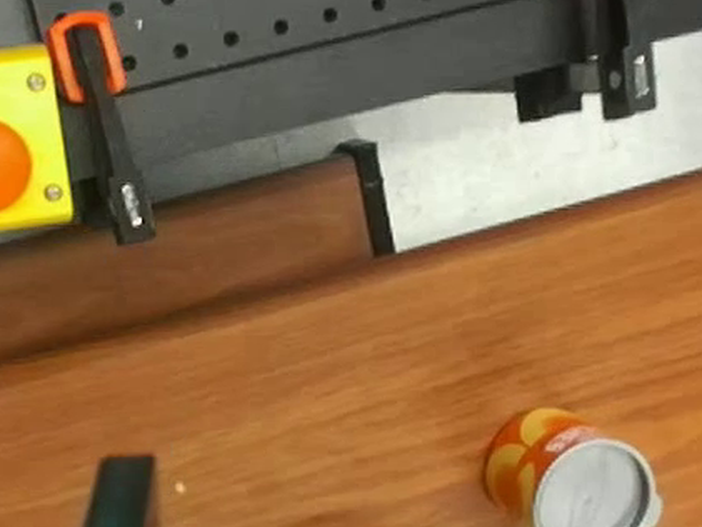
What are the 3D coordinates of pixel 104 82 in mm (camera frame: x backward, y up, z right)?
(-561, 82, -113)

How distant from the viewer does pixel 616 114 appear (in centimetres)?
67.4

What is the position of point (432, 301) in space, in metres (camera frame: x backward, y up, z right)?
(-0.617, -0.019, 0.040)

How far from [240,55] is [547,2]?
6.55 inches

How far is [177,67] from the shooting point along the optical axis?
58.8 centimetres

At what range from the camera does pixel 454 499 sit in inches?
25.27

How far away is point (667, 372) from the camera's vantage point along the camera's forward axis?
2.202 ft

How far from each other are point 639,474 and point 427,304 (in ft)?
0.437

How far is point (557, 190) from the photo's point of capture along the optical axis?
149.8cm

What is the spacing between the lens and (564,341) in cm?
64.7

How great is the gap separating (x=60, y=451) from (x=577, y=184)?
1.041 metres

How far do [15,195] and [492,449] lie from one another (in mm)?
278

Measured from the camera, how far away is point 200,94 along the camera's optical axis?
23.55 inches

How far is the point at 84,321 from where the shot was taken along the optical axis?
35.88 inches

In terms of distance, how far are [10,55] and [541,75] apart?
0.293m

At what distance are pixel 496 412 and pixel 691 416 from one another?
4.66 inches

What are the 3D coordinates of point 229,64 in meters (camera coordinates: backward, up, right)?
(-0.599, 0.096, -0.060)

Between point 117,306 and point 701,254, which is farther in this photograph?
point 117,306

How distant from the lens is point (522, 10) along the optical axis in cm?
64.7
